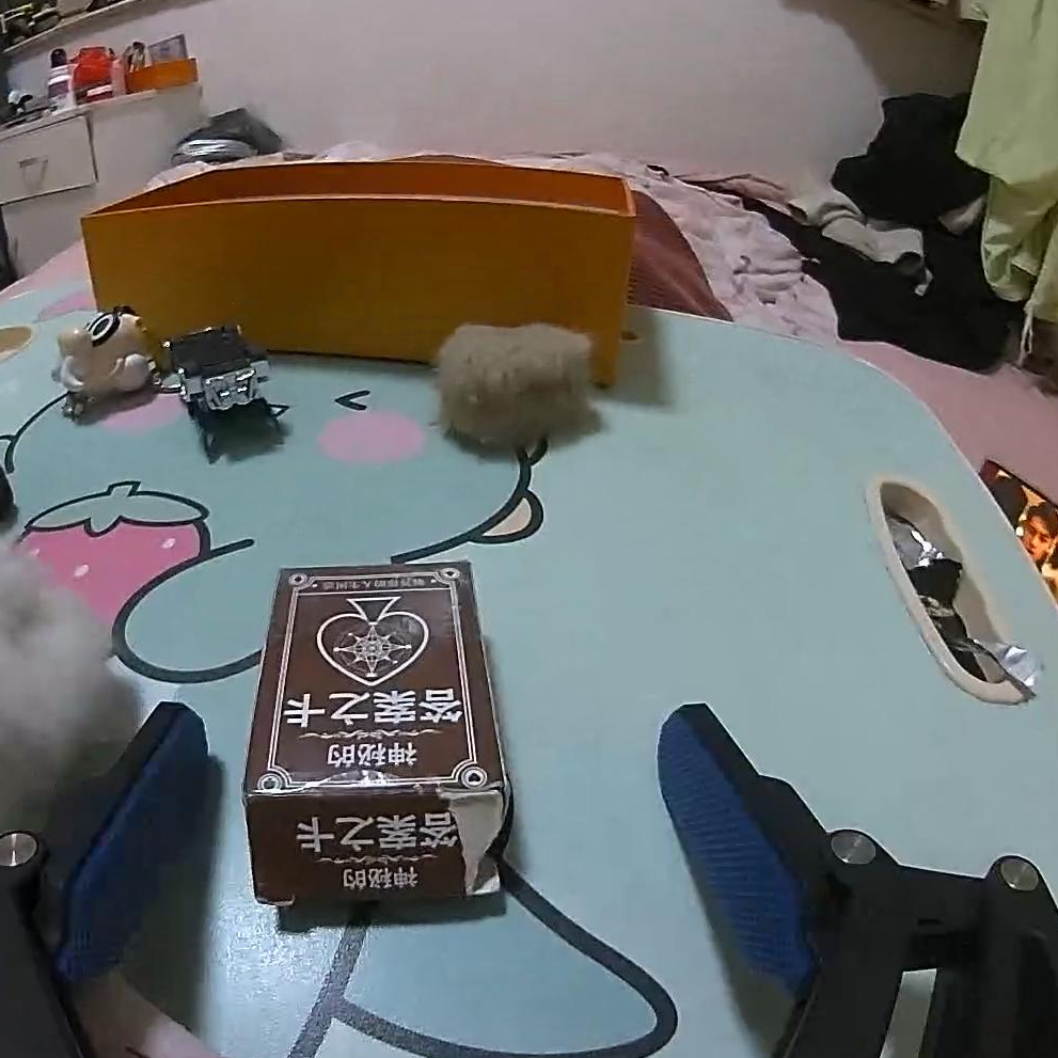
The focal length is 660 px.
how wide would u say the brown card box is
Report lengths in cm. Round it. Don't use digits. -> Four centimetres
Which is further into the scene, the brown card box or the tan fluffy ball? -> The tan fluffy ball
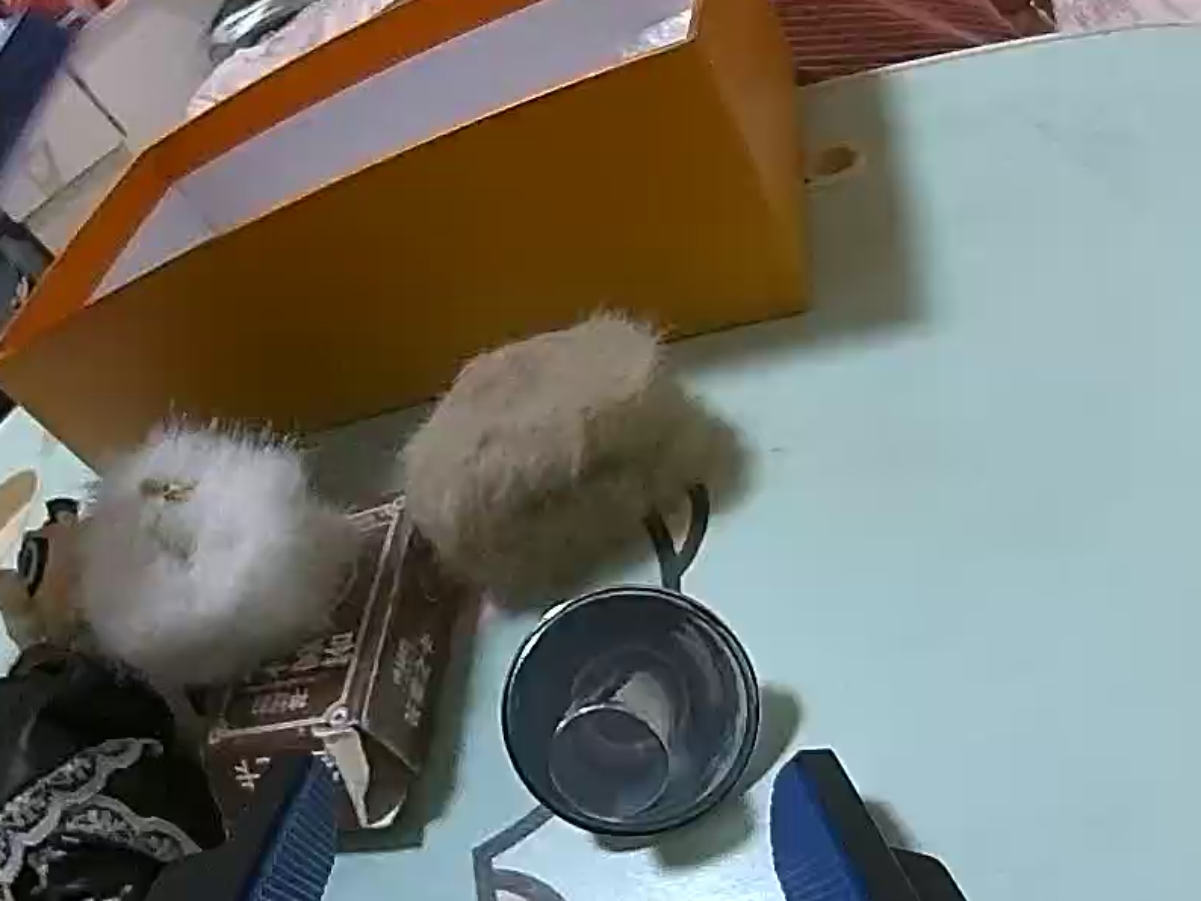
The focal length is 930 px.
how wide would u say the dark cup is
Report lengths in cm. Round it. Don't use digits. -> Four centimetres
